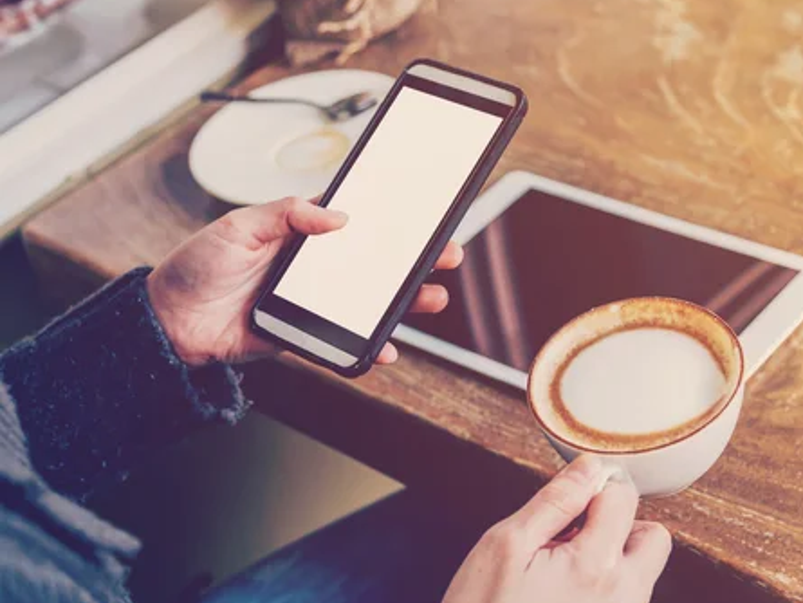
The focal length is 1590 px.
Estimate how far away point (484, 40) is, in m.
0.920
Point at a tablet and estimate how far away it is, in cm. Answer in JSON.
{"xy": [598, 266], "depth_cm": 73.0}
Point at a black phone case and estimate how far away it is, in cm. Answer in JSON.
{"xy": [433, 242], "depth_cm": 67.5}
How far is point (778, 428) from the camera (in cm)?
65.2
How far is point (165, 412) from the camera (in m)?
0.725
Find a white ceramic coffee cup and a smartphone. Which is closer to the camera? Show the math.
White ceramic coffee cup: pixel (654, 448), depth: about 58.5 cm
Smartphone: pixel (388, 215), depth: about 69.4 cm
Compare the depths: 58.5 < 69.4
Closer: white ceramic coffee cup
